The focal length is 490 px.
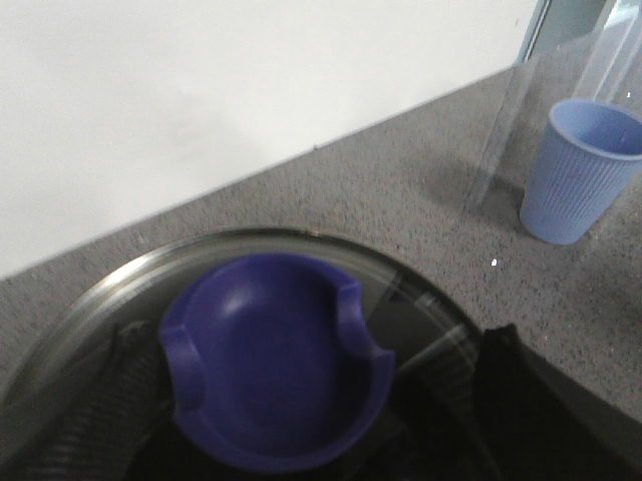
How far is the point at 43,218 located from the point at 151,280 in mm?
205

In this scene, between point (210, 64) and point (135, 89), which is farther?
point (210, 64)

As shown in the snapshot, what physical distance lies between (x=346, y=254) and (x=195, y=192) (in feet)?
0.84

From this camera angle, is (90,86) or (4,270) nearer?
(90,86)

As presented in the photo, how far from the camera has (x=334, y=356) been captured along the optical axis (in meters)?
0.14

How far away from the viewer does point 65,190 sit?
354 mm

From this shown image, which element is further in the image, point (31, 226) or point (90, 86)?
point (31, 226)

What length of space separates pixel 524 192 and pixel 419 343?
35.2cm

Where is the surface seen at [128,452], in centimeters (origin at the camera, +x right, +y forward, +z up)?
(-3.8, 9.9, -4.6)

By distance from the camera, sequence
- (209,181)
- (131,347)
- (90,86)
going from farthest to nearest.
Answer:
(209,181)
(90,86)
(131,347)

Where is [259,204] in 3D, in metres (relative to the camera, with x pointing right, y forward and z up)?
(-0.056, 0.441, 0.014)

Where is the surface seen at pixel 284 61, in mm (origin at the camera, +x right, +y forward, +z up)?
(-31, 416, 134)

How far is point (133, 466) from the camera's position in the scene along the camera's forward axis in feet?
0.45

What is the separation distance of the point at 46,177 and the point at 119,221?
0.07 metres

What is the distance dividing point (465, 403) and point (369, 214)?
288 mm

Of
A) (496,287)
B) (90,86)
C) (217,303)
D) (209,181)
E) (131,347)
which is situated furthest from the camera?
(209,181)

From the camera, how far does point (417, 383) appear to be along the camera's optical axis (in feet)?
0.57

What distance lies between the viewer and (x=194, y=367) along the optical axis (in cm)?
12.3

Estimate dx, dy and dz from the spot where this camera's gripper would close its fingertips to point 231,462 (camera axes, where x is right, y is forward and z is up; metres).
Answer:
(-0.019, -0.007, -0.020)

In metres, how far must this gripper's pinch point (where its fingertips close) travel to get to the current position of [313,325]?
0.03

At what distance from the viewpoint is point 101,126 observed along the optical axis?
0.34 meters

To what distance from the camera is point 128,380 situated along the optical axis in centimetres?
9.7

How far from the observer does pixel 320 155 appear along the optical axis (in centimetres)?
49.9

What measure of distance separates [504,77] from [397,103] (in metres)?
0.18

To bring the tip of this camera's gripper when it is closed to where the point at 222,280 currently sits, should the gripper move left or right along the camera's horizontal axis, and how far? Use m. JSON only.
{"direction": "left", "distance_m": 0.028}

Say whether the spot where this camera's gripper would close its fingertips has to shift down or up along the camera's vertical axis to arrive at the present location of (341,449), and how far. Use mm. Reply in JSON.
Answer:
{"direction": "down", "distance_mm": 19}

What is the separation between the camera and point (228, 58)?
378 millimetres
